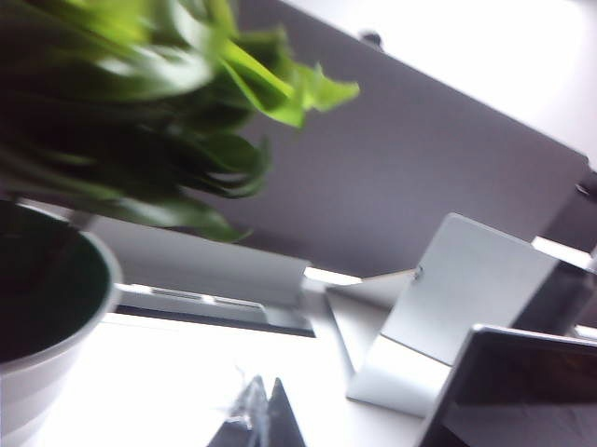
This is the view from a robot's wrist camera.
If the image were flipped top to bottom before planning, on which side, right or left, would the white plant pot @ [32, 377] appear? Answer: left
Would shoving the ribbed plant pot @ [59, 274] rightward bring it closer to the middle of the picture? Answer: yes
